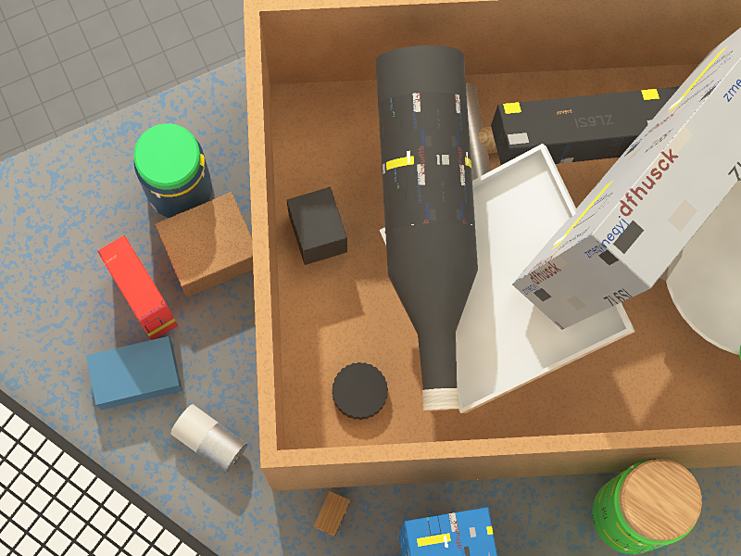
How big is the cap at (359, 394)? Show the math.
True span ≈ 5.1 cm
Edges: (359, 362), (359, 419)
Apparent span = 419 - 362 = 57 px
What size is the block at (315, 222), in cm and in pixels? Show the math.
True span ≈ 6.3 cm
Edges: (307, 194), (327, 257)
Apparent span = √((327 - 307)² + (257 - 194)²) = 66 px
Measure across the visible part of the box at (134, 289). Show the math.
True span ≈ 2.7 cm
Edges: (124, 296), (151, 280)
Apparent span = √((151 - 124)² + (296 - 280)²) = 31 px
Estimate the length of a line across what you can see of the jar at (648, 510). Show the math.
True span ≈ 6.9 cm
Edges: (633, 465), (660, 546)
Apparent span = √((660 - 633)² + (546 - 465)²) = 85 px
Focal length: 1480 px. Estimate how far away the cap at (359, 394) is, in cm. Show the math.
Depth = focal length × true span / apparent span = 1480 × 5.1 / 57 = 132.4 cm
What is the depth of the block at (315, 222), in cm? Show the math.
Depth = focal length × true span / apparent span = 1480 × 6.3 / 66 = 141.3 cm
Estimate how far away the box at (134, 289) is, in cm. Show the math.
Depth = focal length × true span / apparent span = 1480 × 2.7 / 31 = 128.9 cm
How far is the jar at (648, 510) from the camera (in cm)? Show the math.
Depth = focal length × true span / apparent span = 1480 × 6.9 / 85 = 120.1 cm
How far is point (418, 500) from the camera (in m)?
1.328
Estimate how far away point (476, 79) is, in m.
1.424
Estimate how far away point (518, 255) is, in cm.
126.3
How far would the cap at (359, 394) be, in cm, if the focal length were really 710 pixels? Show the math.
Depth = focal length × true span / apparent span = 710 × 5.1 / 57 = 63.5 cm
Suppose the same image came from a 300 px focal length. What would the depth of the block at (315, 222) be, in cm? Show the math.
Depth = focal length × true span / apparent span = 300 × 6.3 / 66 = 28.6 cm
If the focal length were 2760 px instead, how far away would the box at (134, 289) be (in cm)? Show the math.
Depth = focal length × true span / apparent span = 2760 × 2.7 / 31 = 240.4 cm
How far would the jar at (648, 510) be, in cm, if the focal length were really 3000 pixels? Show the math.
Depth = focal length × true span / apparent span = 3000 × 6.9 / 85 = 243.5 cm
